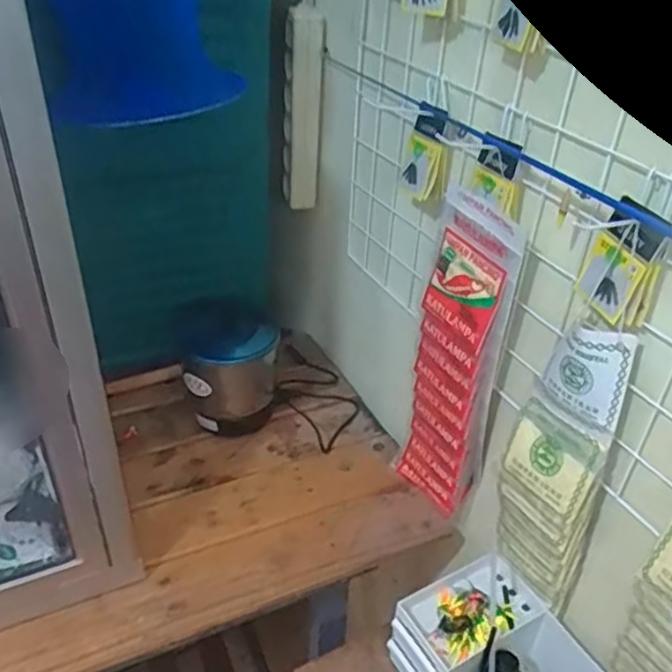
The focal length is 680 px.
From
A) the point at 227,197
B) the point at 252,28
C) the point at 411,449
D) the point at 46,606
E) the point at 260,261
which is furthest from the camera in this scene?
the point at 260,261

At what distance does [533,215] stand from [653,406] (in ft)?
0.660

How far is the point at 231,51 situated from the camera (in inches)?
30.84

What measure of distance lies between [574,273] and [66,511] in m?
0.538

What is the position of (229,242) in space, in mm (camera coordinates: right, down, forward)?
(-162, -143, 1042)

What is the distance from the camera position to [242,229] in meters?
1.035

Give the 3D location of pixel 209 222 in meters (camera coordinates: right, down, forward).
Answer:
(-0.186, -0.166, 1.002)

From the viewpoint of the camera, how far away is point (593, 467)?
60.3 cm

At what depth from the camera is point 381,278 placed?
0.903m

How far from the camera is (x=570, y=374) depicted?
59.3 cm

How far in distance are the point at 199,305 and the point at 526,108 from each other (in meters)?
0.634

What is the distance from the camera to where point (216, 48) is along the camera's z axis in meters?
0.758

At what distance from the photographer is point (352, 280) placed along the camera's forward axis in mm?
970

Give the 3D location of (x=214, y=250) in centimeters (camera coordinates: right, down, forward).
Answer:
(-18.5, -13.1, 104.0)

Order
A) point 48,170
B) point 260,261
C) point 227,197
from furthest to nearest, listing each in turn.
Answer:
point 260,261, point 227,197, point 48,170

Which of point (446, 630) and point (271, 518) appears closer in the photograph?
point (446, 630)

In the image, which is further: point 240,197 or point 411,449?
point 240,197

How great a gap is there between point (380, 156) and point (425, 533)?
46.4cm

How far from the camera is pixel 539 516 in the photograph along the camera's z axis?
0.663m

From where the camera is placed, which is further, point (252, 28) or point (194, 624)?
point (252, 28)

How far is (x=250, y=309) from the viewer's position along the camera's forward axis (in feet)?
3.720

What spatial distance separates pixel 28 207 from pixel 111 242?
44.1cm

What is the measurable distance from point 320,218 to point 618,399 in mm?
552
